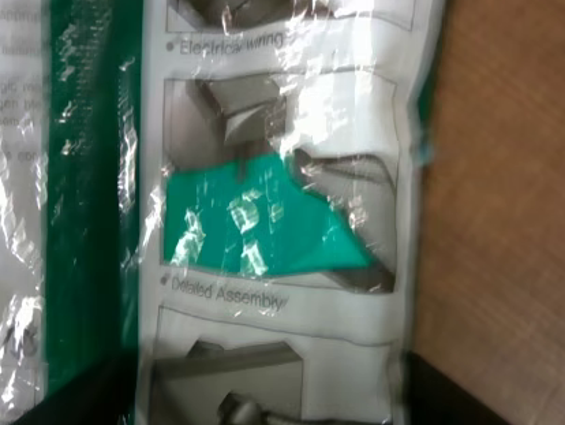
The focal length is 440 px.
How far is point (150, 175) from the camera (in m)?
0.10
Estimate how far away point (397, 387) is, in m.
0.10
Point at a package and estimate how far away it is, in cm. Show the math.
Position in the image: (290, 48)
Endpoints: (142, 206), (416, 216)
Size in pixels = √((416 − 142)² + (216 − 206)²) = 274 px
Physical size ≈ 6.2 cm
Distance = focal length × physical size ÷ size in pixels = 440 × 6.2 ÷ 274 = 10.0 cm
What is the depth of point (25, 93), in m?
0.11
